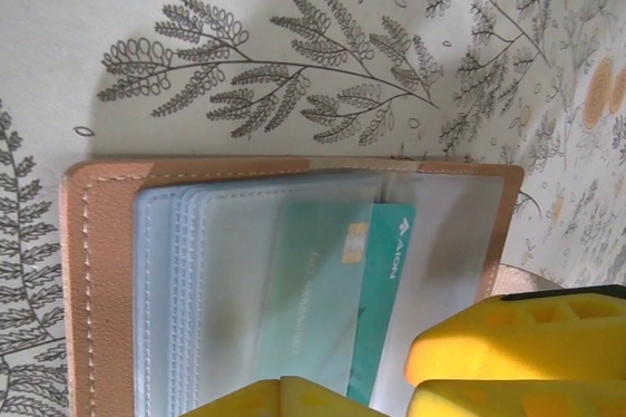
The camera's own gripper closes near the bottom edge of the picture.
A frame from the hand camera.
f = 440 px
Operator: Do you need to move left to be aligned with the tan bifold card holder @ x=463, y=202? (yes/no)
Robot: no
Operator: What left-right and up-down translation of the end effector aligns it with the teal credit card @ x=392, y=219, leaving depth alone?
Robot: 3.3 cm right, 2.3 cm up
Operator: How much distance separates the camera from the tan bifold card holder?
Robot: roughly 15.1 cm
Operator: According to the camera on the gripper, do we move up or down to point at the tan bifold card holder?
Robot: up
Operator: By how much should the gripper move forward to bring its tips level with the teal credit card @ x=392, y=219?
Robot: roughly 4.7 cm
